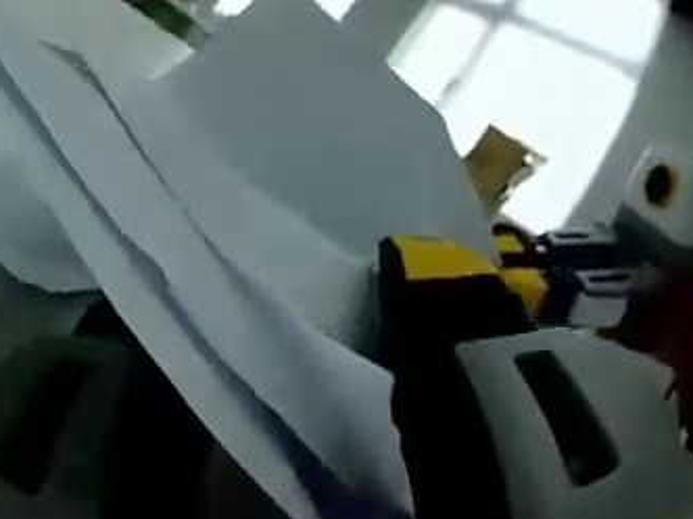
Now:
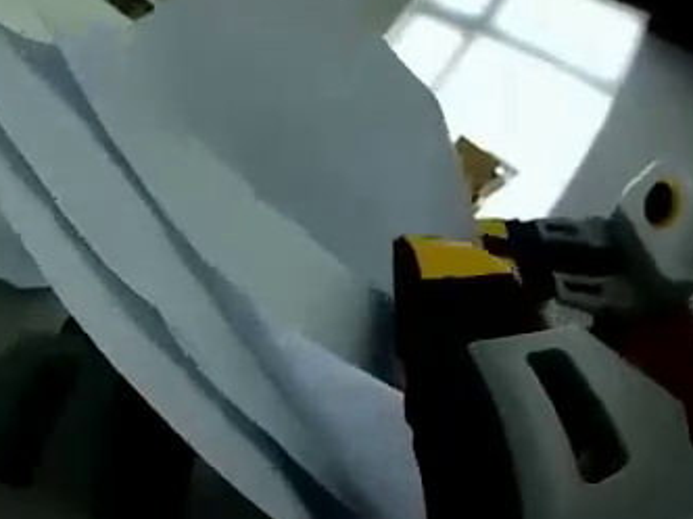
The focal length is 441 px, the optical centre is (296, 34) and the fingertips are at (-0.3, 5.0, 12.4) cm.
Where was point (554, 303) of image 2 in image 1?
[582, 295]
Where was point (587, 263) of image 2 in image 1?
[609, 257]
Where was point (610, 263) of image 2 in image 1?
[630, 251]
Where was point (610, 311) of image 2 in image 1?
[637, 293]
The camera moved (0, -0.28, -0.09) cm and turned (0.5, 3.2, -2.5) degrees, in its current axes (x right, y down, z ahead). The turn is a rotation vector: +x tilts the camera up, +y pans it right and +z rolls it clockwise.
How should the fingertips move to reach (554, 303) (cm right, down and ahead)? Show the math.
Match in image 1: (582, 295)
Lens distortion: too large to triangulate
Estimated depth ≈ 16.0 cm
Right of the camera ≈ 12.8 cm
Down from the camera ≈ 13.3 cm
Offset = (right, down, depth) − fingertips = (12.8, 13.3, 16.0) − (-0.3, 5.0, 12.4) = (13.1, 8.3, 3.6) cm
Would the fingertips close on that exact spot? no
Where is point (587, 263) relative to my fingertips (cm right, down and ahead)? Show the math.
Match in image 1: (609, 257)
Lens distortion: too large to triangulate
Estimated depth ≈ 18.8 cm
Right of the camera ≈ 16.9 cm
Down from the camera ≈ 13.3 cm
Offset = (right, down, depth) − fingertips = (16.9, 13.3, 18.8) − (-0.3, 5.0, 12.4) = (17.2, 8.3, 6.4) cm
Would the fingertips close on that exact spot? no
